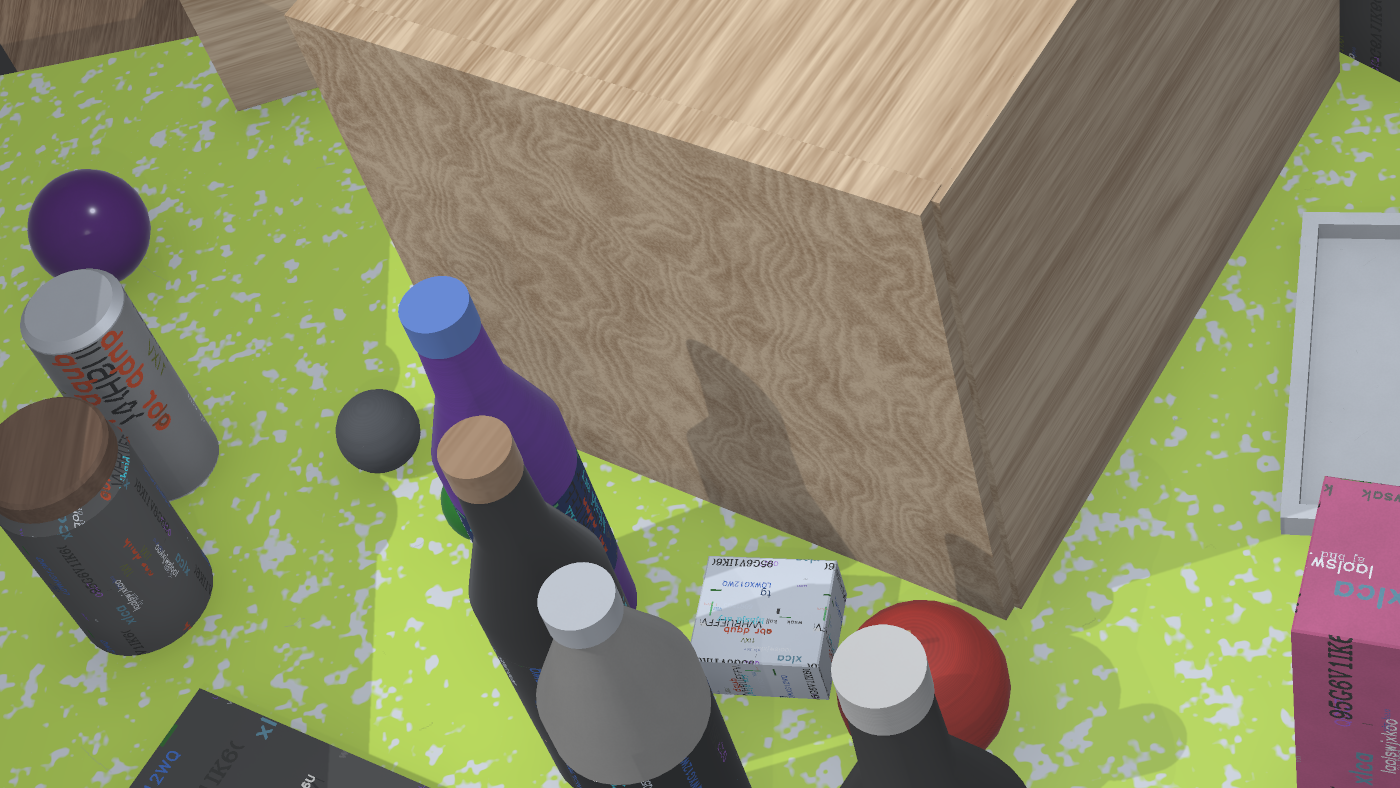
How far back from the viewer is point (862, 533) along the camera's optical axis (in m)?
1.103

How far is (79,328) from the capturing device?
114.2 cm

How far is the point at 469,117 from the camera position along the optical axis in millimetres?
1001

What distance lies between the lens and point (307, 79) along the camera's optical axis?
140.3cm

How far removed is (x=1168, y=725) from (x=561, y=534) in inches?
11.26

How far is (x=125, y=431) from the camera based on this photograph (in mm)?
1190

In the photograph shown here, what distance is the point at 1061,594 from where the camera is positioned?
109.4 centimetres

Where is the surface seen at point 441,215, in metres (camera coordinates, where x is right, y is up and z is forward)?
(-0.117, 0.081, 1.086)

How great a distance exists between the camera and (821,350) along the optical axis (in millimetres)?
992

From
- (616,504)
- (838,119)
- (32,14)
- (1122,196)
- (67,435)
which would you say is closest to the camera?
(838,119)

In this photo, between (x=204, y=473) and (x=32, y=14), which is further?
(x=32, y=14)

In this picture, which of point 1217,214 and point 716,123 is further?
point 1217,214

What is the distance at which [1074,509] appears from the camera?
3.650ft

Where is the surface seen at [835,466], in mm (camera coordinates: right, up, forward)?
(60, -32, 1066)

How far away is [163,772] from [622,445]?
26.7 cm

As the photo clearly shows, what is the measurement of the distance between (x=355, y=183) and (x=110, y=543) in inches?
12.52

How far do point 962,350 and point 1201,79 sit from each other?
0.214 m

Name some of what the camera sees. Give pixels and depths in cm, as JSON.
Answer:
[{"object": "jar", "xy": [99, 528], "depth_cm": 110.4}, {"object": "box", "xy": [769, 626], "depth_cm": 108.1}]
